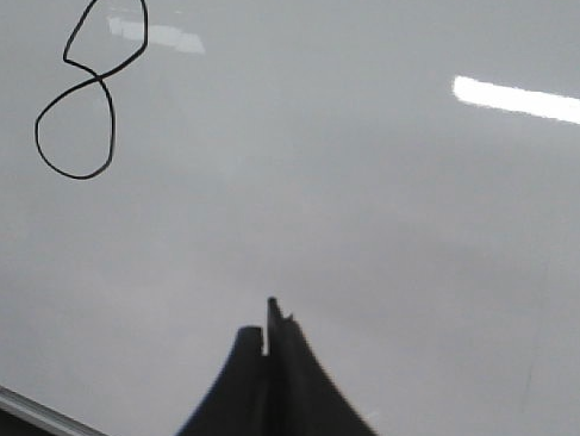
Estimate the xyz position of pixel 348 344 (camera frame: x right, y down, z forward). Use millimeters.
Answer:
(35, 77, 358)

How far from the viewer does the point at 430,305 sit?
338mm

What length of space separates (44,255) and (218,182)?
157 millimetres

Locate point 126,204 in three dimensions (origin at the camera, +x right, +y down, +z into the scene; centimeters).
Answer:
(-11.3, -0.9, 40.0)

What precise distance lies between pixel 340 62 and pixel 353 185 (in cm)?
7.1

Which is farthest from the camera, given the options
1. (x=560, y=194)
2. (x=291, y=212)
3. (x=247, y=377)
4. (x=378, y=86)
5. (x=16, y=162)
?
(x=16, y=162)

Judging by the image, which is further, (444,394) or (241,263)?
(241,263)

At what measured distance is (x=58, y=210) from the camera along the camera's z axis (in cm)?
42.0

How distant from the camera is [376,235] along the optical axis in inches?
13.52

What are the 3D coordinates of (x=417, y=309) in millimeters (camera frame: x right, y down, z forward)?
(73, 52, 341)

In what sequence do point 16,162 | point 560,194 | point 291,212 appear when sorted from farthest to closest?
point 16,162
point 291,212
point 560,194

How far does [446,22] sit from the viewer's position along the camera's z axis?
1.039 feet

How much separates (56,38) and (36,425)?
298 millimetres

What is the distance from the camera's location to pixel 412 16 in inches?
12.66

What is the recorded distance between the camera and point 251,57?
355 millimetres

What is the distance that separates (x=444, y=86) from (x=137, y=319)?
25.4 centimetres

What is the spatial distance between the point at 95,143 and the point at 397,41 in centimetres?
21.3

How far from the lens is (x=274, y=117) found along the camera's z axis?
0.35 m

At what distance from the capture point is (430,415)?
13.60 inches

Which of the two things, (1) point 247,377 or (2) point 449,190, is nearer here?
(1) point 247,377

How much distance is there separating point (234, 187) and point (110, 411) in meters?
0.20

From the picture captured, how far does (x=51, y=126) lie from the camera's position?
413mm
